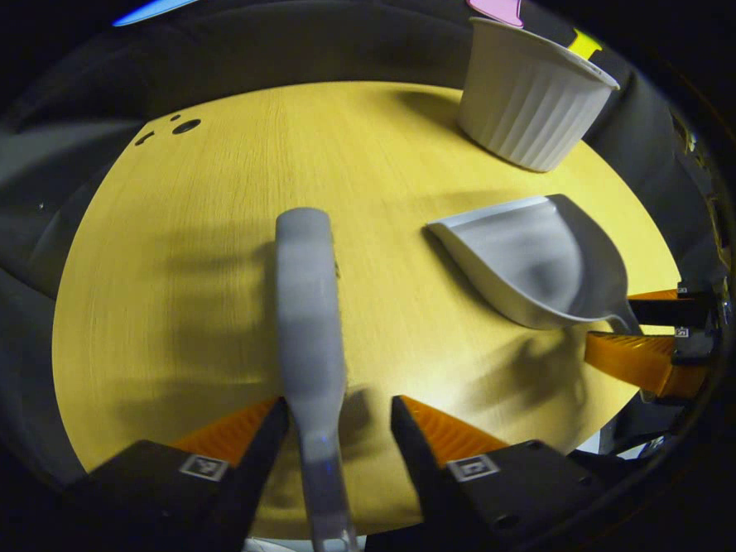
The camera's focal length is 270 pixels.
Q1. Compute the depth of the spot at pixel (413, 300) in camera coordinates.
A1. It's roughly 222 millimetres from the lens.

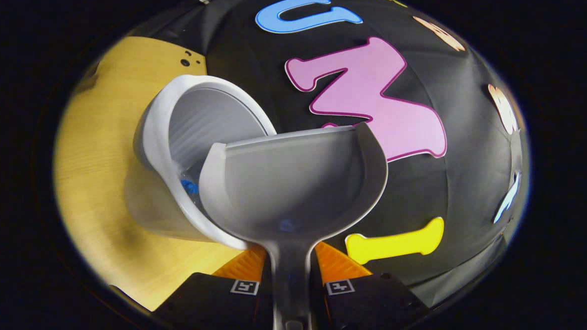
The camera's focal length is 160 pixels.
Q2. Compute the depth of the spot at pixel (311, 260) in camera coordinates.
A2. It's roughly 96 millimetres from the lens.

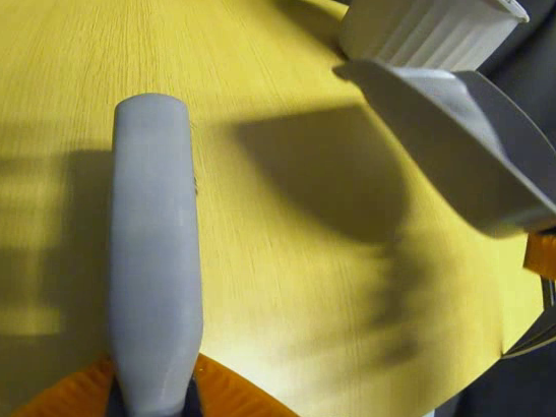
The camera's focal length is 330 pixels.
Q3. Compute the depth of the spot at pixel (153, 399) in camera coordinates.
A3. It's roughly 86 millimetres from the lens.

